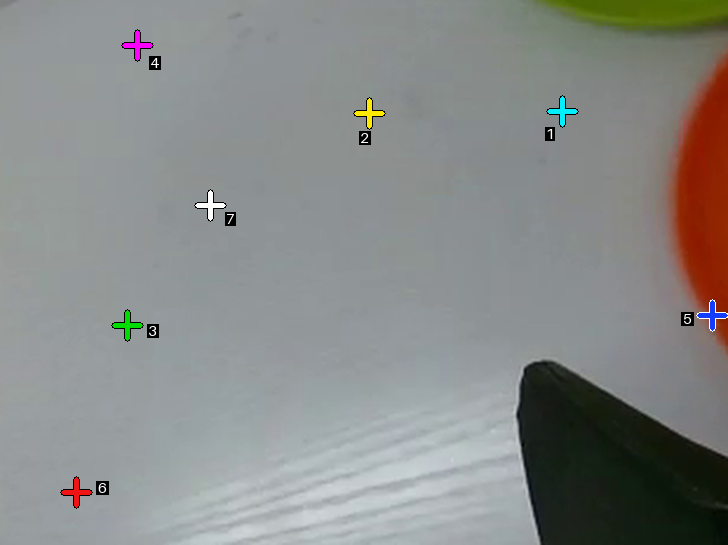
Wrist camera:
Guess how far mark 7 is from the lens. 15.2 in.
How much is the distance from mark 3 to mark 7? 2.5 in.
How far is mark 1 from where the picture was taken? 13.2 in.
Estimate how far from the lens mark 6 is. 15.4 in.
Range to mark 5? 11.6 in.
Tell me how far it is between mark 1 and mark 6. 10.0 in.
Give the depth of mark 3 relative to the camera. 15.4 in.
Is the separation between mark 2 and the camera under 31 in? Yes.
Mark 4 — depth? 16.2 in.
